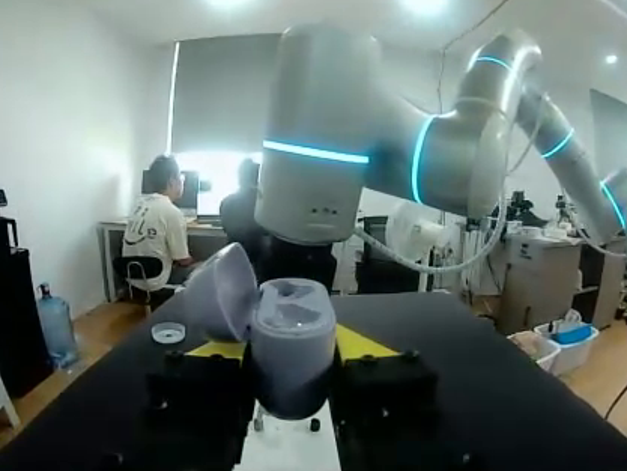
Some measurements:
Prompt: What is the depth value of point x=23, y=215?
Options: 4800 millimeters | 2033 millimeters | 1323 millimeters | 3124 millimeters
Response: 1323 millimeters

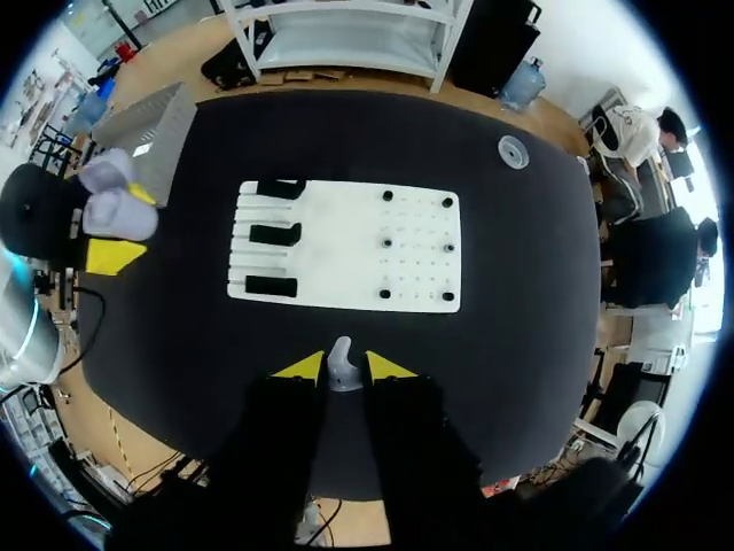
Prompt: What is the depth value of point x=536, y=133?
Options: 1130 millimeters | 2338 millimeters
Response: 1130 millimeters

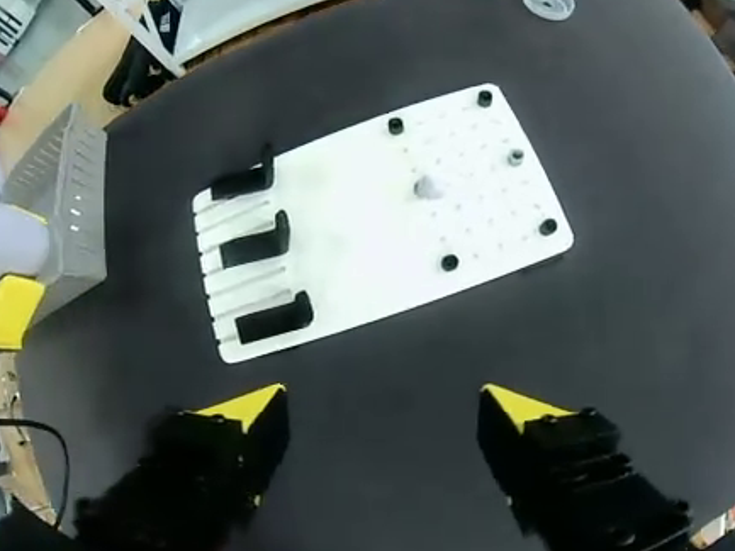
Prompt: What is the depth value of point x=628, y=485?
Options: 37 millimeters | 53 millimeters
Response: 53 millimeters

